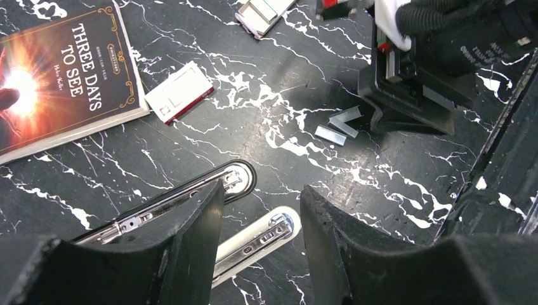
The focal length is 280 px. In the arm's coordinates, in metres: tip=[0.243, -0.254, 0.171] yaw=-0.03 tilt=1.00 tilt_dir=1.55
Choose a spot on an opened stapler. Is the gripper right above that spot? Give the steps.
Opened stapler: at (257, 238)
Where the gripper would land: (262, 189)
Error right in the picture ≈ -0.005 m
Error up in the picture ≈ -0.052 m
Picture right, in the arm's axes = (cos(yaw), sin(yaw)) = (cos(-0.03), sin(-0.03)) = (1.000, -0.030)
Picture up, in the arm's axes = (-sin(yaw), cos(yaw)) = (0.030, 1.000)
Move = error right × picture right + error up × picture up = -0.005 × (1.000, -0.030) + (-0.052) × (0.030, 1.000) = (-0.007, -0.052) m
New position = tip + move = (0.243, -0.254) + (-0.007, -0.052) = (0.236, -0.306) m
Length of the move = √((-0.007)² + (-0.052)²) = 0.052 m
Lined up (within 0.02 m)? 0.052 ≥ 0.02, so no
